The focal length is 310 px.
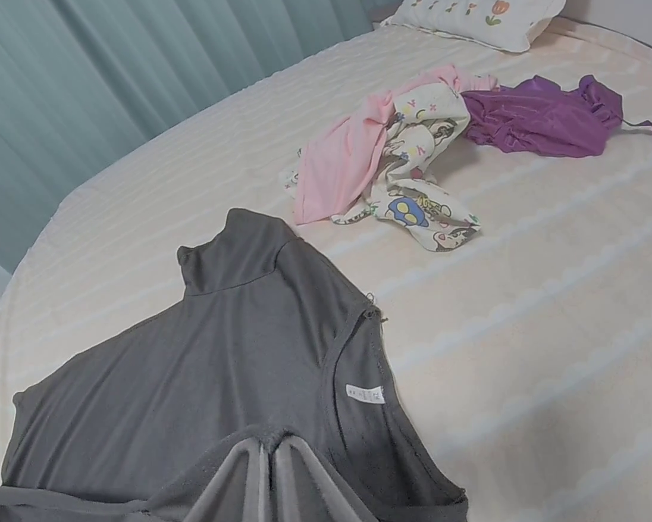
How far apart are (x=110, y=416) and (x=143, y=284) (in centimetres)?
22.6

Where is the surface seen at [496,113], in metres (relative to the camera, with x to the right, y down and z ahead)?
(0.234, -0.195, 0.381)

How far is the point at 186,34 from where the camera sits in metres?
1.150

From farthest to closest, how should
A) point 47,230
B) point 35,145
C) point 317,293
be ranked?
point 35,145 > point 47,230 > point 317,293

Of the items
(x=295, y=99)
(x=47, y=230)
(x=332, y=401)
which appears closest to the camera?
(x=332, y=401)

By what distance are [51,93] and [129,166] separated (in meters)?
0.865

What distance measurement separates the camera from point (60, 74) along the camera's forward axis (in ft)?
3.457

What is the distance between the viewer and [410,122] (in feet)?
1.152

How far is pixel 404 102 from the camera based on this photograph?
343 mm

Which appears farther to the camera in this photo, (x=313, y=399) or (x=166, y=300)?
(x=166, y=300)

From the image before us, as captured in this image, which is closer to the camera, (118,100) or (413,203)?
(413,203)

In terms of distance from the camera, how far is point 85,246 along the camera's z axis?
0.656 metres

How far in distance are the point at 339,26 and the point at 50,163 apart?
179.0 centimetres

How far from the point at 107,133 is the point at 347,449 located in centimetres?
183.5

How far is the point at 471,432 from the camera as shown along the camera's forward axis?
209 millimetres

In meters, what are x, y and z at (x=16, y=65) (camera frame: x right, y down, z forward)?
(-1.507, -1.068, 0.924)

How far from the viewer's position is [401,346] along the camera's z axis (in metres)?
0.272

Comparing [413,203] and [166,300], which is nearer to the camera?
[413,203]

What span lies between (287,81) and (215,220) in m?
0.691

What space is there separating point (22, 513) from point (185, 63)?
1.682 m

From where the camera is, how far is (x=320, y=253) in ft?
1.167

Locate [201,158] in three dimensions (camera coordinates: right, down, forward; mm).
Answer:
(-312, -271, 734)

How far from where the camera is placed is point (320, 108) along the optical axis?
675mm
